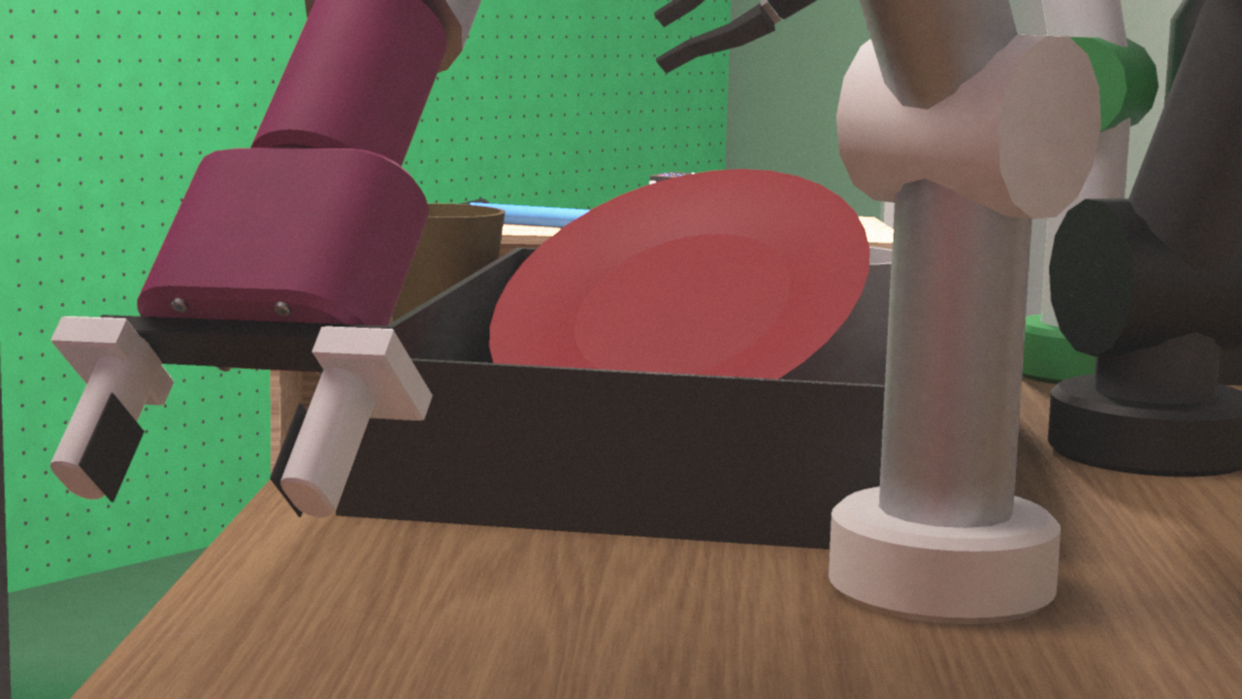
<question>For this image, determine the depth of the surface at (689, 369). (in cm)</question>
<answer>Depth: 102 centimeters.</answer>
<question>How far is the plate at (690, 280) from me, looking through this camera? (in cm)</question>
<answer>About 107 centimeters from the camera.</answer>
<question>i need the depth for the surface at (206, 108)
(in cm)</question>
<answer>About 396 centimeters.</answer>
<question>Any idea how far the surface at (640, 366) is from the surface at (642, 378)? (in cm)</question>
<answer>16 centimeters or so.</answer>
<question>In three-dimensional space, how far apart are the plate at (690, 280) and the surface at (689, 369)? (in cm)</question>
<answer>Approximately 8 centimeters.</answer>
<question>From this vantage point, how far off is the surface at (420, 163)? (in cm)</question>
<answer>Depth: 441 centimeters.</answer>
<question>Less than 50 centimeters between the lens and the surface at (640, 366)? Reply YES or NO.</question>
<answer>NO</answer>
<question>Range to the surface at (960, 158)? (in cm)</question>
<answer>The camera is 75 centimeters from the surface at (960, 158).</answer>
